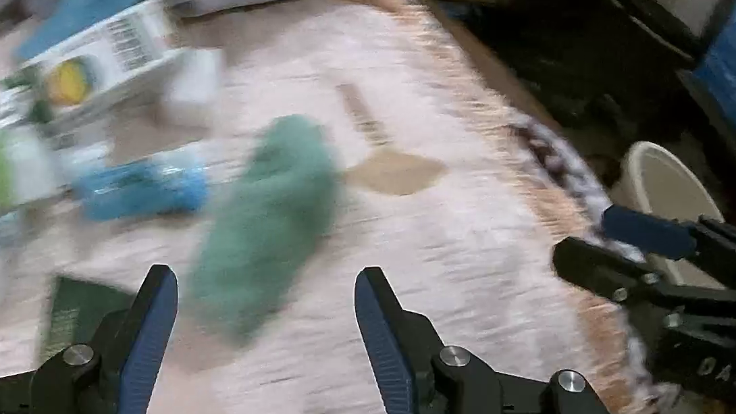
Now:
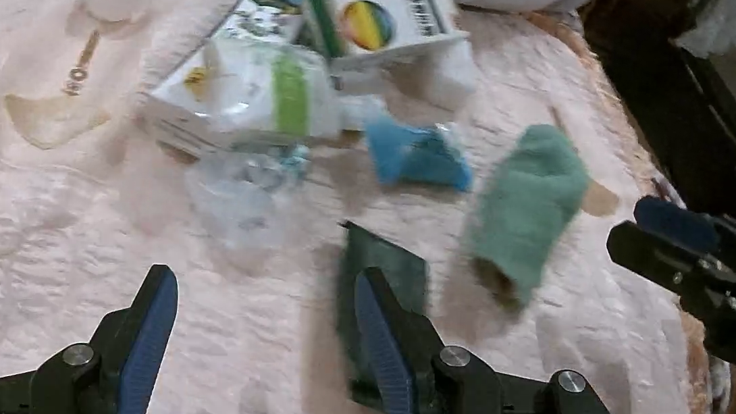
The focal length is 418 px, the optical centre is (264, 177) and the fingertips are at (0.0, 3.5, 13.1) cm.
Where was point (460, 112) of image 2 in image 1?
[218, 126]
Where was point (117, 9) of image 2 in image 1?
out of view
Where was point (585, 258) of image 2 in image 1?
[376, 252]
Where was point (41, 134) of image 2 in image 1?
out of view
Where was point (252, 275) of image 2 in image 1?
out of view
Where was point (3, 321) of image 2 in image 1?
out of view
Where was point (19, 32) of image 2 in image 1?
out of view
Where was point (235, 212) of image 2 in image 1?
out of view
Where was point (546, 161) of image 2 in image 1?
[271, 160]
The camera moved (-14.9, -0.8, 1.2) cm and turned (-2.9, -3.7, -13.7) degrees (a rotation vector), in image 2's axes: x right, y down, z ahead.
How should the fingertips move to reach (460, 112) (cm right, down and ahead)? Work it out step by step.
In image 1: (218, 126)
Lens distortion: too large to triangulate
Depth ≈ 27.9 cm
Right of the camera ≈ 14.3 cm
Down from the camera ≈ -4.8 cm
From the fingertips = (right, down, depth) - fingertips = (14.3, -4.8, 27.9) - (0.0, 3.5, 13.1) = (14.3, -8.3, 14.8) cm
Between the fingers? no
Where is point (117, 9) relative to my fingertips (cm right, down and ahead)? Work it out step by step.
In image 1: out of view, so can't triangulate
Depth ≈ 26.0 cm
Right of the camera ≈ -10.2 cm
Down from the camera ≈ -11.7 cm
From the fingertips = (right, down, depth) - fingertips = (-10.2, -11.7, 26.0) - (0.0, 3.5, 13.1) = (-10.2, -15.2, 12.9) cm
Between the fingers? no
